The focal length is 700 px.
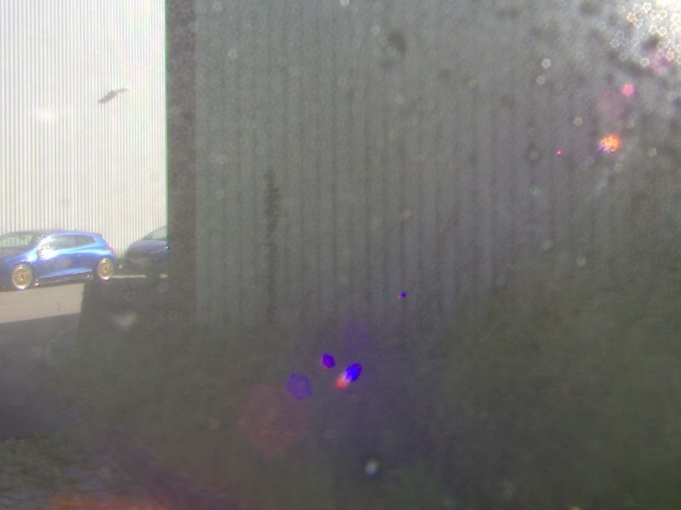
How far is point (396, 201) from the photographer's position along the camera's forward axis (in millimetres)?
6888

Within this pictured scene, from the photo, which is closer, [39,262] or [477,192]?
[477,192]

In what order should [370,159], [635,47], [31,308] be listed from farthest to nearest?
[31,308]
[370,159]
[635,47]

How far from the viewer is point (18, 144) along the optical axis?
23.9m

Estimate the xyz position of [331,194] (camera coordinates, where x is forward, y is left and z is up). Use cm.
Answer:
(719, 8, 60)

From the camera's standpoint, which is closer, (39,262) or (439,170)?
(439,170)

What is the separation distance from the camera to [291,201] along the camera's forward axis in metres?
7.39

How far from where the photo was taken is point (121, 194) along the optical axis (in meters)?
27.7

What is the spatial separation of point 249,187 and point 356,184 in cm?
122

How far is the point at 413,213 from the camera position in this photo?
268 inches

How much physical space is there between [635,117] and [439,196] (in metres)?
1.97

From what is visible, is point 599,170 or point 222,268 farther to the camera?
point 222,268

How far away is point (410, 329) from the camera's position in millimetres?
5821

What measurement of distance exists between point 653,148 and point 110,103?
24.3 metres

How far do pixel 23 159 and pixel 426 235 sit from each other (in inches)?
805

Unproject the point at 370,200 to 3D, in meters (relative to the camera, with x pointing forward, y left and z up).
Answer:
(7.02, -0.31, 0.52)

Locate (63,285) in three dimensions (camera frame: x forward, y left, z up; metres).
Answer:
(19.12, 6.71, -0.68)

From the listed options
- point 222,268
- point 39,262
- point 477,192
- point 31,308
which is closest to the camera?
point 477,192

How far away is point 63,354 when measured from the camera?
894 centimetres

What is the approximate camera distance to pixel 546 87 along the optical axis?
616cm

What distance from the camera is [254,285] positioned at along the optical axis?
761 centimetres

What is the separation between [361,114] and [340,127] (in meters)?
0.26

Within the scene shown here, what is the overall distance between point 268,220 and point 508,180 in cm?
256
